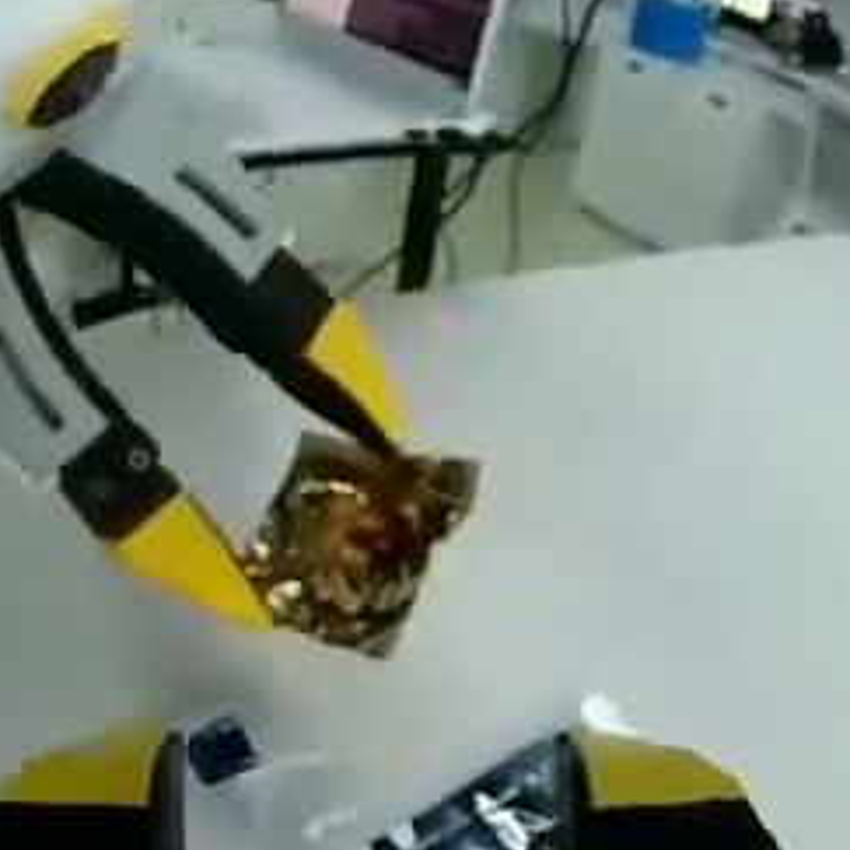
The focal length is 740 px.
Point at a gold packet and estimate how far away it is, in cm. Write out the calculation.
Pixel: (351, 533)
Endpoints: (304, 632), (390, 464)
Size in pixels = √((390 - 304)² + (632 - 464)²) = 189 px
True size ≈ 5.3 cm
Depth = focal length · true size / size in pixels = 740 · 5.3 / 189 = 20.8 cm
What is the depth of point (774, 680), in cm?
28.0
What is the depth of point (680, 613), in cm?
31.0
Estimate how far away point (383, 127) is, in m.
0.434
